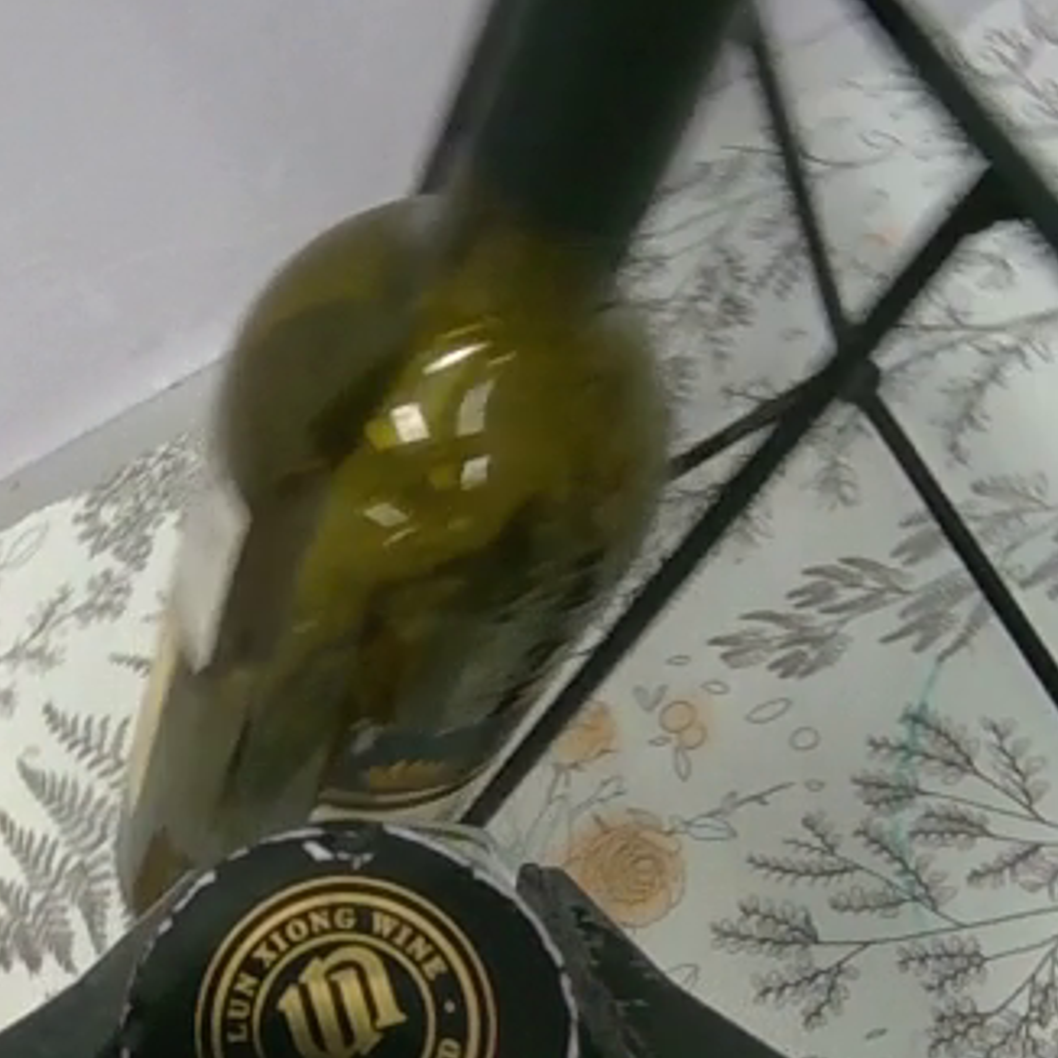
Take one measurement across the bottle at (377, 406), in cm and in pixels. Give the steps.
Real span ≈ 6.9 cm
Endpoints: (221, 372), (662, 469)
Span in pixels = √((662 − 221)² + (469 − 372)²) = 452 px
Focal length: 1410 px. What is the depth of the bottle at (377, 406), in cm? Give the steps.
Depth = focal length × real span / span in pixels = 1410 × 6.9 / 452 = 21.5 cm
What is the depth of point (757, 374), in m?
0.367
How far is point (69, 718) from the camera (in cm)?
44.5
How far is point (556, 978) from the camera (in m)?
0.104
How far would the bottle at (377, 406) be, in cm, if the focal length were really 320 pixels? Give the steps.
Depth = focal length × real span / span in pixels = 320 × 6.9 / 452 = 4.9 cm
